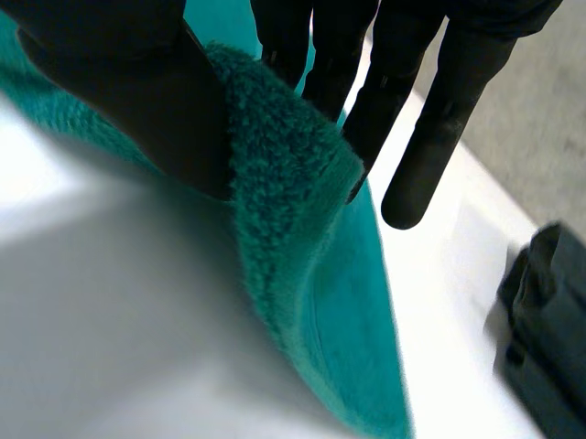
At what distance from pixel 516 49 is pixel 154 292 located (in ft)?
1.988

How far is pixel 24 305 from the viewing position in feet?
0.368

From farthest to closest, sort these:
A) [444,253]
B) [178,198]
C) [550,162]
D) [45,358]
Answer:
[550,162] > [444,253] > [178,198] > [45,358]

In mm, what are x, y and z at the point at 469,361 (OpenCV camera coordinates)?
(113, 91, 225)

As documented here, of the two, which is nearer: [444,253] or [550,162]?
[444,253]

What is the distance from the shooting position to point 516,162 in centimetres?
56.5

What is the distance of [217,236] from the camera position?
167mm

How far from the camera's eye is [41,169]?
5.46 inches

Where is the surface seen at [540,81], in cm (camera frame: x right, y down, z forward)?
(36.4, -19.6, 51.8)

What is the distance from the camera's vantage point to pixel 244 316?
15.1 centimetres

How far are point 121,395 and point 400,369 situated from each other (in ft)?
0.427

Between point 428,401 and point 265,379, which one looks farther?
point 428,401

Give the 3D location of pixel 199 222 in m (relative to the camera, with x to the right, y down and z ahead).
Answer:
(-0.042, 0.003, 0.166)

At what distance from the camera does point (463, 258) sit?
0.308 meters

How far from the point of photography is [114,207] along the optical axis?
147mm

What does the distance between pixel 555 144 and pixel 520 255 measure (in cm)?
28.0

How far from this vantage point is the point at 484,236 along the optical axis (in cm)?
37.5

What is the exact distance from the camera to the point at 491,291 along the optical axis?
0.303 meters

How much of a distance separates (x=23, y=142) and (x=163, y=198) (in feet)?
0.186

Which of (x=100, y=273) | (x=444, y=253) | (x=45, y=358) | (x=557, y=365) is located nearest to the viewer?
(x=45, y=358)

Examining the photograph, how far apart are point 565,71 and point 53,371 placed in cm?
65.1

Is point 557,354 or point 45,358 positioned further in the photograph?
point 557,354

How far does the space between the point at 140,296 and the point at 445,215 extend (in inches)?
11.67
